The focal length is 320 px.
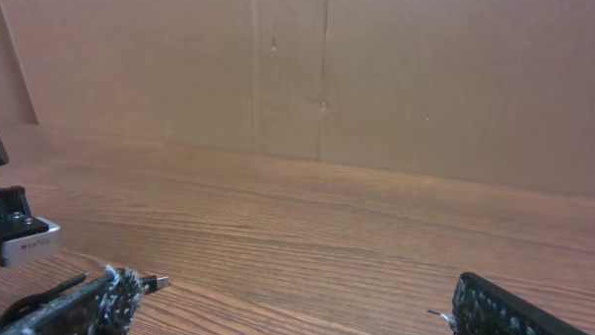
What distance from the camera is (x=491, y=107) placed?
0.527 metres

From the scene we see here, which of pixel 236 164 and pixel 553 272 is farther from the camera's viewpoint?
pixel 236 164

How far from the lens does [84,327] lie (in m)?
0.070

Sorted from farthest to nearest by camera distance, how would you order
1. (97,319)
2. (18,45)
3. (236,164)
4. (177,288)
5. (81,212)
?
(18,45) → (236,164) → (81,212) → (177,288) → (97,319)

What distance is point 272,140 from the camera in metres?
0.680

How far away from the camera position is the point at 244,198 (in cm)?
51.8

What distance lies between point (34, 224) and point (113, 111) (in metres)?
0.600

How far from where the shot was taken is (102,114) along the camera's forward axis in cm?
80.6

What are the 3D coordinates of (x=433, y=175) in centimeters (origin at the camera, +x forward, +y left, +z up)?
(59.5, -25.6, -1.6)

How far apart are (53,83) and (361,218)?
853mm

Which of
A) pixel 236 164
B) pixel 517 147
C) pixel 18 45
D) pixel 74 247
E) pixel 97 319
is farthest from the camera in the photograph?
pixel 18 45

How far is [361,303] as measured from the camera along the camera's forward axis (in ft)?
1.059

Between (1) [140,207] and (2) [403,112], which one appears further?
(2) [403,112]

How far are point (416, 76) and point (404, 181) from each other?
18.4 centimetres

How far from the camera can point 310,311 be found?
0.314 metres

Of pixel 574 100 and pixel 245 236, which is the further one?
pixel 574 100

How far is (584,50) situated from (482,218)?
0.940ft

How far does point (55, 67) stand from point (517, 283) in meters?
1.031

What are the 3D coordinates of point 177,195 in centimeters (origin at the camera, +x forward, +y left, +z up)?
(52.9, 19.8, -4.7)

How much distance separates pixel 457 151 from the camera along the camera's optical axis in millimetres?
569

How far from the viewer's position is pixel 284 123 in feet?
2.155

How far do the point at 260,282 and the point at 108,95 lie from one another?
66.9cm

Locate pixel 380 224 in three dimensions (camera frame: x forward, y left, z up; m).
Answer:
(0.453, -0.118, -0.081)
